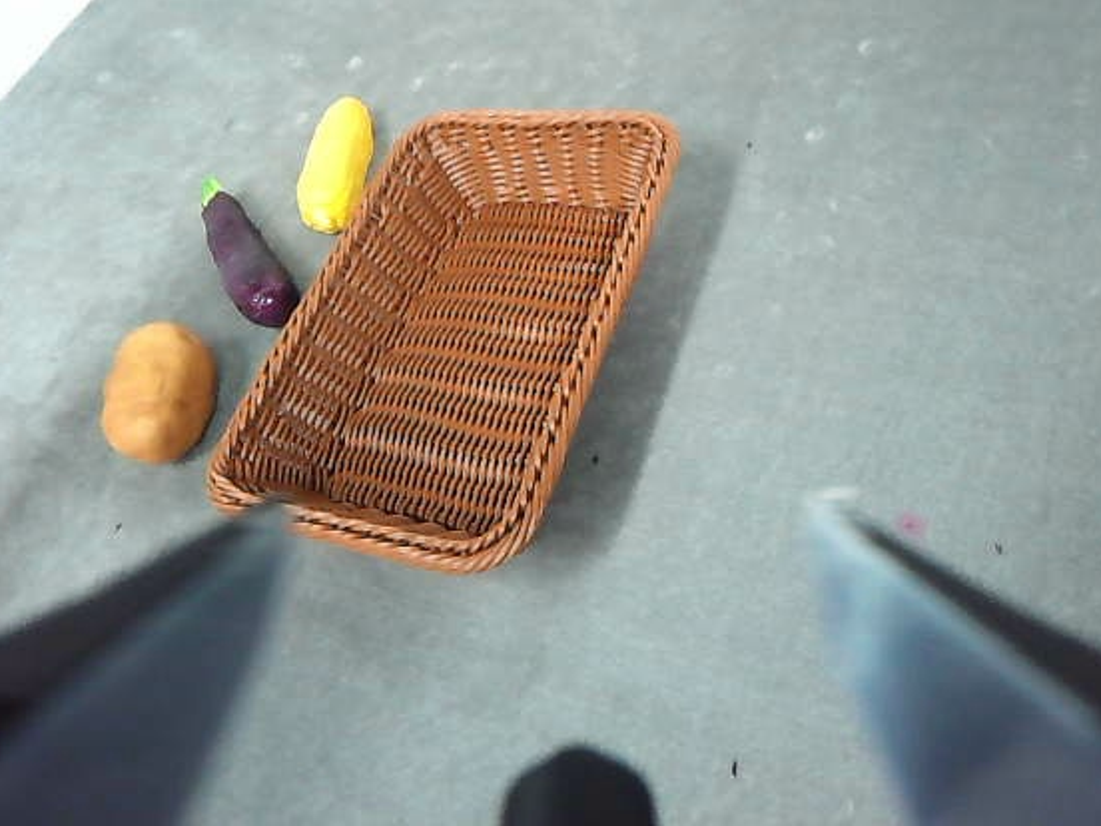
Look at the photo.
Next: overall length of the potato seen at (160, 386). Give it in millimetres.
93 mm.
